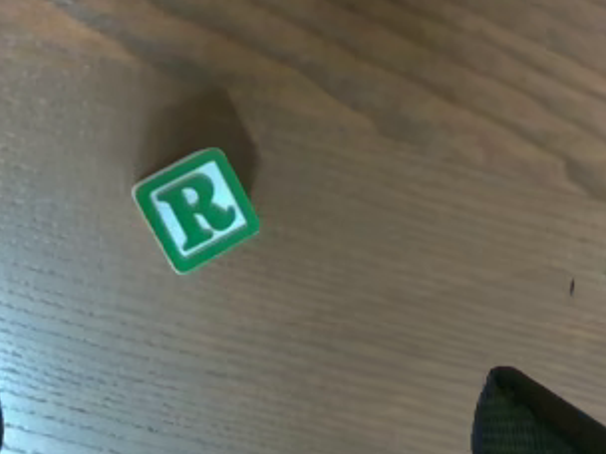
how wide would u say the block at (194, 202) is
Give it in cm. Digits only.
2.9
